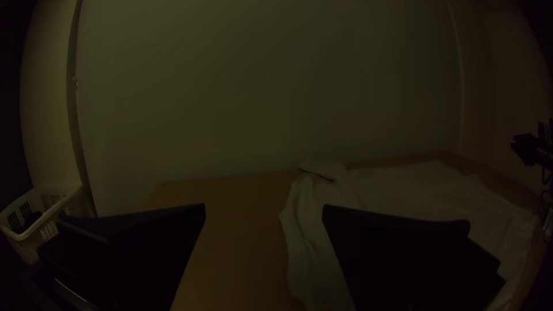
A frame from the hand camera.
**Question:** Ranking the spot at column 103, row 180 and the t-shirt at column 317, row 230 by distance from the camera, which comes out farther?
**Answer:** the spot at column 103, row 180

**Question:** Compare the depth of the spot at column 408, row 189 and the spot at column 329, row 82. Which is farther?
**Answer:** the spot at column 329, row 82

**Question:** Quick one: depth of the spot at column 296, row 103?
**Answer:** 572 millimetres

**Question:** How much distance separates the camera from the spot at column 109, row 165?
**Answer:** 533 millimetres

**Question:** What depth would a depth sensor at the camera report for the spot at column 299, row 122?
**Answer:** 593 millimetres

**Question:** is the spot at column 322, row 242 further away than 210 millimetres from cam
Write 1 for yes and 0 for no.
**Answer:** 1

